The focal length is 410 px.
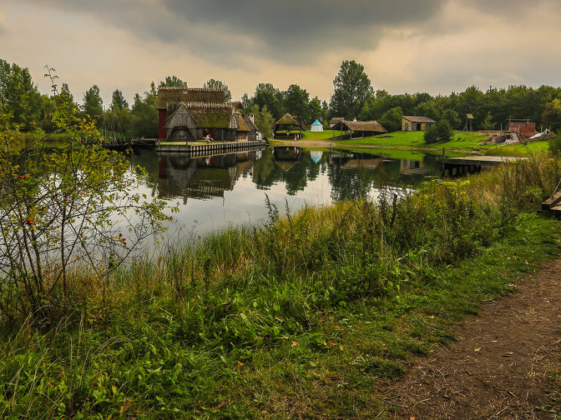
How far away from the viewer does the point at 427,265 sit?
6475 mm

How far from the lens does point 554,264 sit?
671cm

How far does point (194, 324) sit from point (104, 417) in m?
1.61

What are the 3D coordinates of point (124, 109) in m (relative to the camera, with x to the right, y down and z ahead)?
(-26.88, -17.47, 71.58)

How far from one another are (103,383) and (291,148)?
216 ft

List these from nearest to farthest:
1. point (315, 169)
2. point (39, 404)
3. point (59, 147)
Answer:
point (39, 404) → point (59, 147) → point (315, 169)

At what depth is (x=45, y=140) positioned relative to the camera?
5035 mm

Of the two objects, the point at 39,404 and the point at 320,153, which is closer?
the point at 39,404

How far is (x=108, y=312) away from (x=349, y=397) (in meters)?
3.23

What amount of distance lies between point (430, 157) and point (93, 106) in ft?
177

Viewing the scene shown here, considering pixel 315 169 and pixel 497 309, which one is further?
pixel 315 169

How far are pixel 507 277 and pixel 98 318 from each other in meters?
5.73

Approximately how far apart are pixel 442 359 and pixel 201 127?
182 ft

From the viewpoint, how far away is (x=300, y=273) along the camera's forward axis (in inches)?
265

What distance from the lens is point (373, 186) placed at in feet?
69.8

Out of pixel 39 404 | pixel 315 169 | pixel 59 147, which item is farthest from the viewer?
pixel 315 169

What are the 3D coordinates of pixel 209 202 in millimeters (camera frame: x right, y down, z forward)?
(-3066, -354, 17873)

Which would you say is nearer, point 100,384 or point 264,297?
point 100,384

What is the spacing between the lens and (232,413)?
3297 mm

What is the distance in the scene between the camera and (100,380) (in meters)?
3.43

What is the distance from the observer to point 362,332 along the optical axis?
181 inches

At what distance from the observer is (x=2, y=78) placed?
6202 cm

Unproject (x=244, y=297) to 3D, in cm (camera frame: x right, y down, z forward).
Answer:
(-47, 115, 539)
